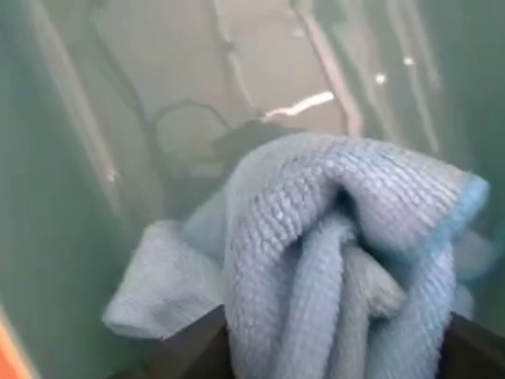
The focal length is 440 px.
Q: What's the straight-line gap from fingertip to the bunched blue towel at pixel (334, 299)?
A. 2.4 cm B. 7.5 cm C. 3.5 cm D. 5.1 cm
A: A.
